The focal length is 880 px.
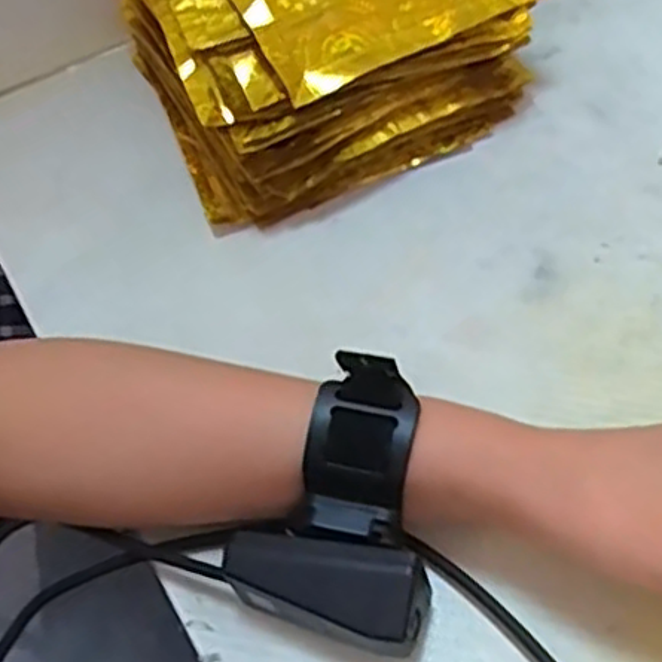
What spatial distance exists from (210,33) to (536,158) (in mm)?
166

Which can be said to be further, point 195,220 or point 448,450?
point 195,220

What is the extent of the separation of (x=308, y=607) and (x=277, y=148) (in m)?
0.21

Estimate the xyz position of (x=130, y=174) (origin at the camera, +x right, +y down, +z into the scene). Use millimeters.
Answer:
(-98, -77, 459)

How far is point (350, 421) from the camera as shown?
0.30m

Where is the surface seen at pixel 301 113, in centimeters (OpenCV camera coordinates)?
(-1.2, -9.7, 40.2)

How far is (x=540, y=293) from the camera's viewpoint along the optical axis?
1.312 ft

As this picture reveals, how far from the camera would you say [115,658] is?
1.07m

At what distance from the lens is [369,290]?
41.1 centimetres

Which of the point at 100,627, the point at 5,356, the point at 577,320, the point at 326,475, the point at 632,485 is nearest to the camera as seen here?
the point at 632,485

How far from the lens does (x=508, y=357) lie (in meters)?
0.38

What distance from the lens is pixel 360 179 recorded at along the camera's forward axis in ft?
1.46

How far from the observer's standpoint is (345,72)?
0.40 metres

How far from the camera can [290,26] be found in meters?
0.40

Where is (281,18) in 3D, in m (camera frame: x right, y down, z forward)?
(-0.020, -0.136, 0.397)

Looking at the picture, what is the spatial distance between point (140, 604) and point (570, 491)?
0.93m

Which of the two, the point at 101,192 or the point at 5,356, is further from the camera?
the point at 101,192

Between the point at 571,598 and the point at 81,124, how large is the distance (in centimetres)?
34.1

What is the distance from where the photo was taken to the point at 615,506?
0.28 meters

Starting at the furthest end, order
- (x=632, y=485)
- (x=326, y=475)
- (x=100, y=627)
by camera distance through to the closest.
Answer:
(x=100, y=627), (x=326, y=475), (x=632, y=485)

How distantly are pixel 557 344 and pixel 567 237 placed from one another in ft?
0.20

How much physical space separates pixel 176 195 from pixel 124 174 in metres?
0.03

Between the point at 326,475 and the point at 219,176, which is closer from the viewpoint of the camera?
the point at 326,475
